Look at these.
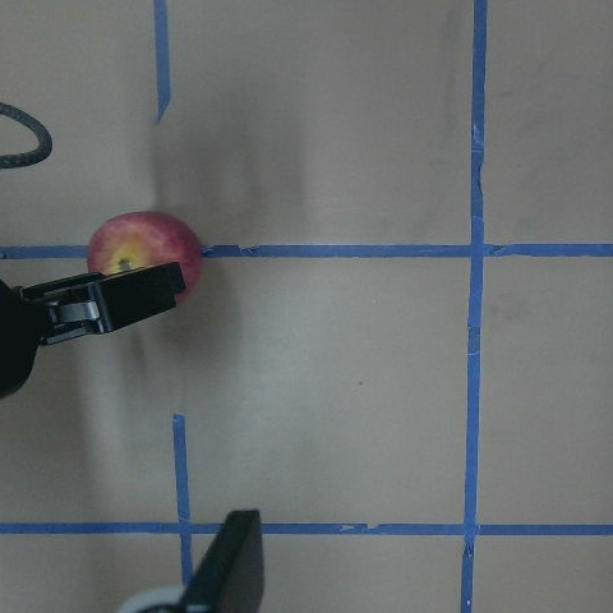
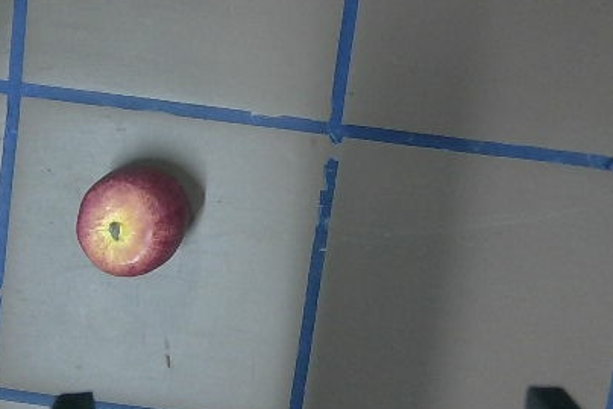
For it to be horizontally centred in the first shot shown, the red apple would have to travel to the right.
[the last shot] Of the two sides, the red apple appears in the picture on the left.
